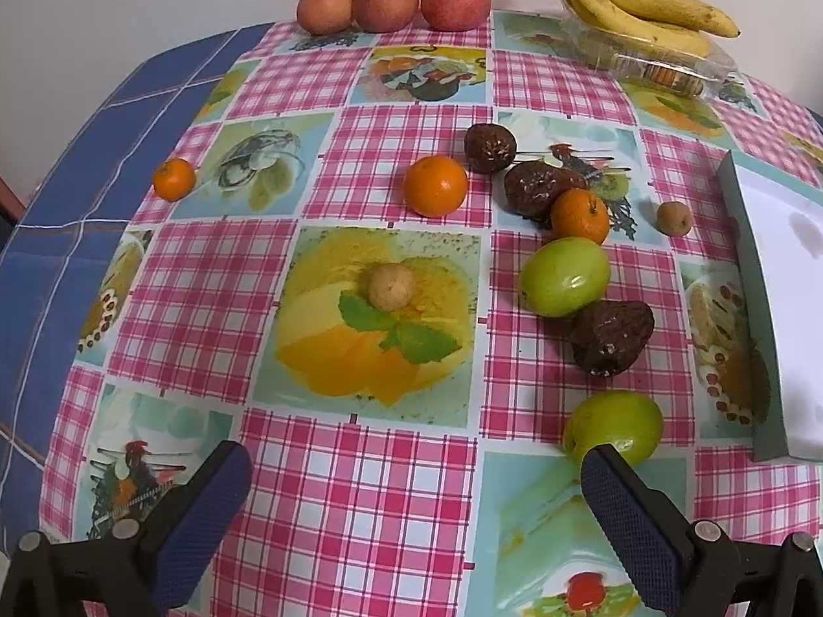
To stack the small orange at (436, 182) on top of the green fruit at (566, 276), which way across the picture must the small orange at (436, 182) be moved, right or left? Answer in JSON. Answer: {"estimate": "right"}
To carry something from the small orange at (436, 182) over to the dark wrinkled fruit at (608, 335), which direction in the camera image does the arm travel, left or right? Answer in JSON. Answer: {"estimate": "right"}
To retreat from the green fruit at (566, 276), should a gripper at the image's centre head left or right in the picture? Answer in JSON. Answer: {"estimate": "left"}
